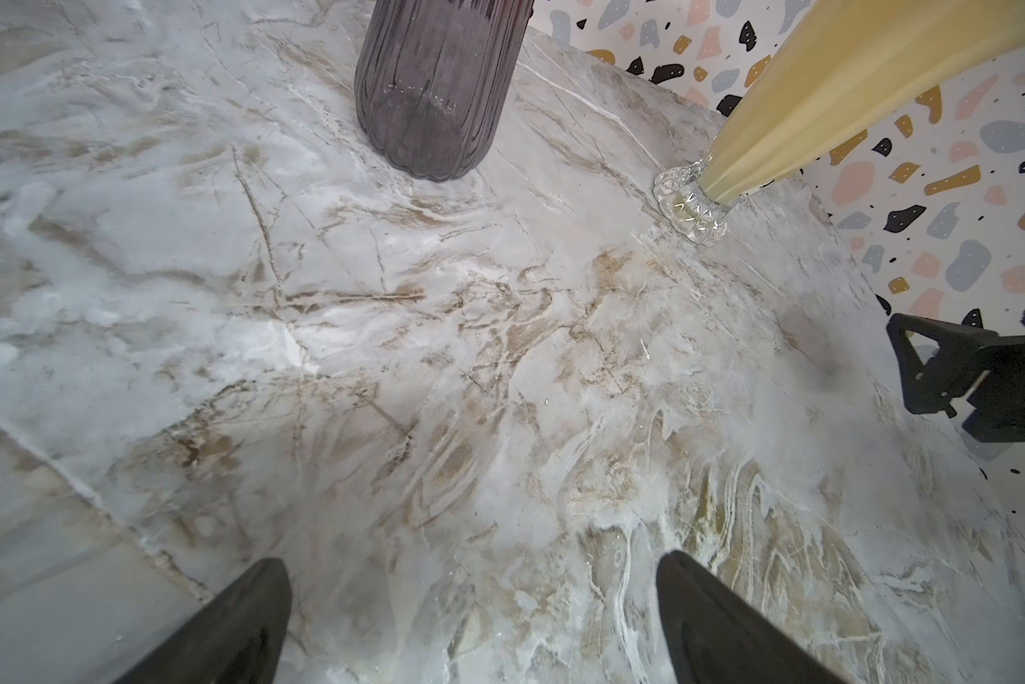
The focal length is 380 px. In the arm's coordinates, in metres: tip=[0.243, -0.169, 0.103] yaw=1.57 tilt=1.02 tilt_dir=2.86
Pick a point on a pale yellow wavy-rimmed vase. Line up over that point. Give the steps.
Pale yellow wavy-rimmed vase: pixel (819, 101)
Going straight down, the gripper lands at: (387, 575)
Error right in the image ≈ 0.255 m
Error up in the image ≈ 0.282 m
Image right, in the arm's axes = (cos(yaw), sin(yaw)) = (cos(1.57), sin(1.57)) = (0.001, 1.000)
Image up, in the arm's axes = (-sin(yaw), cos(yaw)) = (-1.000, 0.001)
Move = error right × image right + error up × image up = 0.255 × (0.001, 1.000) + 0.282 × (-1.000, 0.001) = (-0.282, 0.255) m
Goal = tip + move = (0.243, -0.169) + (-0.282, 0.255) = (-0.039, 0.086) m
Distance to move = √((-0.282)² + 0.255²) = 0.380 m
Lined up already (within 0.02 m)? 0.380 ≥ 0.02, so no
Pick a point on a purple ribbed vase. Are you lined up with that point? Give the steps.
Purple ribbed vase: pixel (433, 89)
Going straight down, the gripper lands at: (387, 575)
Error right in the image ≈ -0.010 m, ignoring height (the point only appears right of the landing spot because of the viewpoint)
Error up in the image ≈ 0.239 m
Image right, in the arm's axes = (cos(yaw), sin(yaw)) = (cos(1.57), sin(1.57)) = (0.001, 1.000)
Image up, in the arm's axes = (-sin(yaw), cos(yaw)) = (-1.000, 0.001)
Move = error right × image right + error up × image up = -0.010 × (0.001, 1.000) + 0.239 × (-1.000, 0.001) = (-0.239, -0.010) m
Goal = tip + move = (0.243, -0.169) + (-0.239, -0.010) = (0.004, -0.179) m
Distance to move = √((-0.239)² + (-0.010)²) = 0.239 m
Lined up (within 0.02 m)? 0.239 ≥ 0.02, so no
